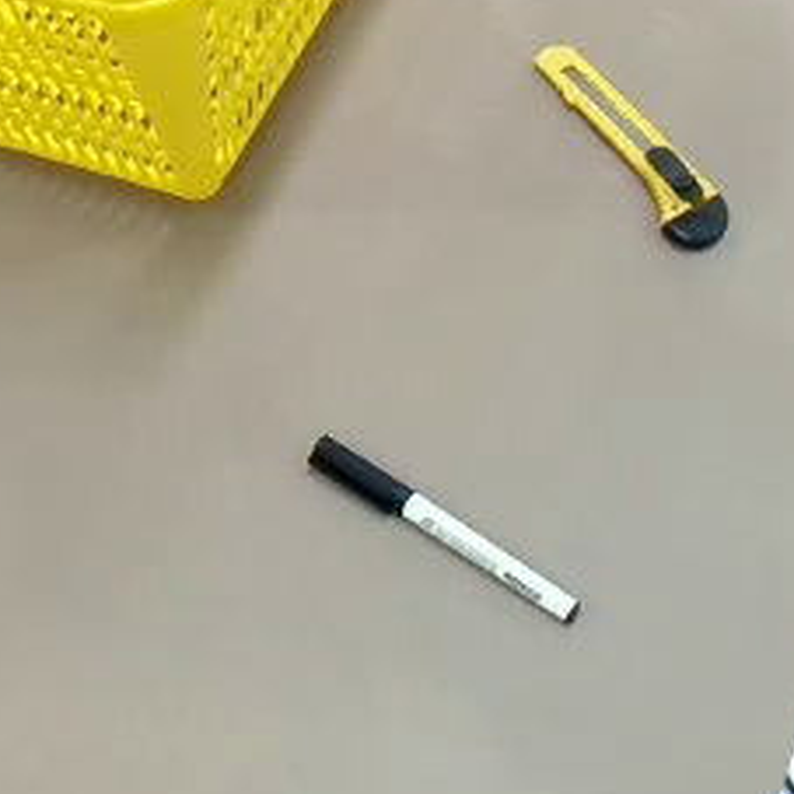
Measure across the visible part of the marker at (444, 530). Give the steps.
True span ≈ 13.5 cm
Edge pixels: (315, 448), (574, 613)
Span in the image = sqrt((574 - 315)^2 + (613 - 448)^2) = 307 px
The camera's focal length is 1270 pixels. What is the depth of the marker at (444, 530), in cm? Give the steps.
Distance = focal length * true span / span in the image = 1270 * 13.5 / 307 = 55.8 cm
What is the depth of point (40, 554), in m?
0.573
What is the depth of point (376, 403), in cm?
57.8
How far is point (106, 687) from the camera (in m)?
0.544
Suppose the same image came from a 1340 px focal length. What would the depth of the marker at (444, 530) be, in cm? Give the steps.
Distance = focal length * true span / span in the image = 1340 * 13.5 / 307 = 58.9 cm
